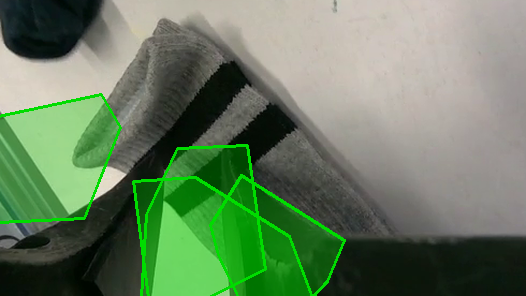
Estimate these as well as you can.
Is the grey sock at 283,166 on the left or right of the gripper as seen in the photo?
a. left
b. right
b
